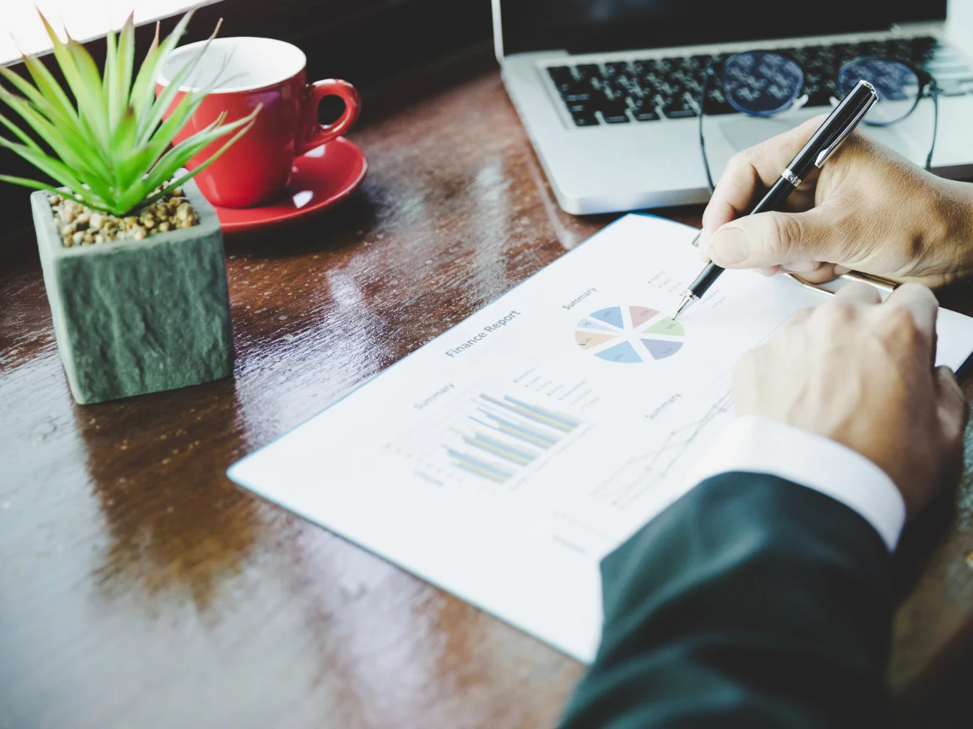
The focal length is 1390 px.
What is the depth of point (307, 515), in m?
0.535
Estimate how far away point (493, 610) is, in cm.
49.9
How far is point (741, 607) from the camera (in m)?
0.466
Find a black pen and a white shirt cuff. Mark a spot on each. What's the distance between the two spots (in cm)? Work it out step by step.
Black pen: at (799, 170), depth ≈ 65.5 cm
White shirt cuff: at (808, 469), depth ≈ 51.2 cm
Offset across the image ≈ 13.1 cm
Depth offset = 65.5 - 51.2 = 14.3 cm
Total distance = sqrt(offset across the image^2 + depth offset^2) = sqrt(13.1^2 + 14.3^2) = 19.4 cm
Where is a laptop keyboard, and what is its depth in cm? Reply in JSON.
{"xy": [689, 73], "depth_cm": 84.5}
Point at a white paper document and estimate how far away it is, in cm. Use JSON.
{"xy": [545, 429], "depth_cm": 56.8}
